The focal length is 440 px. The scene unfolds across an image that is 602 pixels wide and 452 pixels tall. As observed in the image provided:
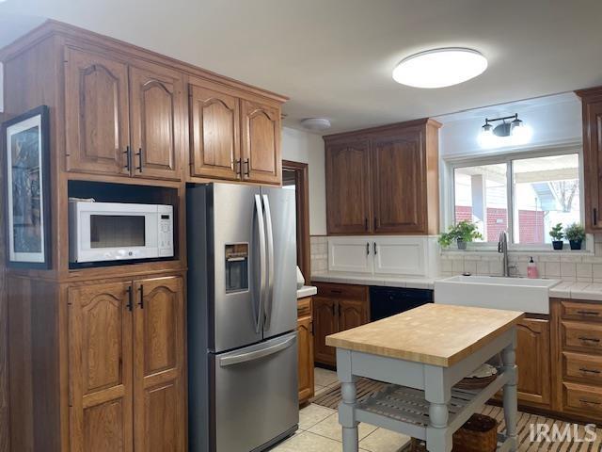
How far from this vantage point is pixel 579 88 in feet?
10.4

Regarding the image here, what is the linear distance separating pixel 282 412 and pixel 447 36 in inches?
94.8

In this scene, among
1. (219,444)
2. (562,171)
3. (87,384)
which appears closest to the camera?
(87,384)

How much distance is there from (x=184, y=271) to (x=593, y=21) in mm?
2436

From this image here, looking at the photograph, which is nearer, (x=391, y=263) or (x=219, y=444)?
(x=219, y=444)

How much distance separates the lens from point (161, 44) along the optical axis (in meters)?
2.26

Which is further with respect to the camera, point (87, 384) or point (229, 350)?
point (229, 350)

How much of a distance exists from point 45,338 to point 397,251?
3.06 meters

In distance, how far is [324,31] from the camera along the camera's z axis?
216 centimetres

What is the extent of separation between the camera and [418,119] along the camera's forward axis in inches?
158

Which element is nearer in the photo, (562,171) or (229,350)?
(229,350)

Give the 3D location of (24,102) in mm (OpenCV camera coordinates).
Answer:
(-1369, -613, 2188)

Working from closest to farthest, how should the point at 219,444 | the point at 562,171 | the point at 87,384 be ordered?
the point at 87,384 < the point at 219,444 < the point at 562,171

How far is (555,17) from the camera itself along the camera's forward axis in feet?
6.81

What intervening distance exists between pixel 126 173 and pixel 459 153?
3081mm

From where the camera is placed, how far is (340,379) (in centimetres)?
202

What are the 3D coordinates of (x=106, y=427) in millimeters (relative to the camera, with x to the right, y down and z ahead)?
(-932, 964, 2117)

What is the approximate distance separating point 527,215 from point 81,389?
12.0 feet

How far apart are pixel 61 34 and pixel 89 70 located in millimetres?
181

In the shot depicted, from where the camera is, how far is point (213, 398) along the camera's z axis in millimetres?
2424

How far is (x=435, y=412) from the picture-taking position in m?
1.77

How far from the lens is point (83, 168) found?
80.9 inches

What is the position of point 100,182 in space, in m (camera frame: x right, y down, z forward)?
(-0.99, -0.21, 2.17)
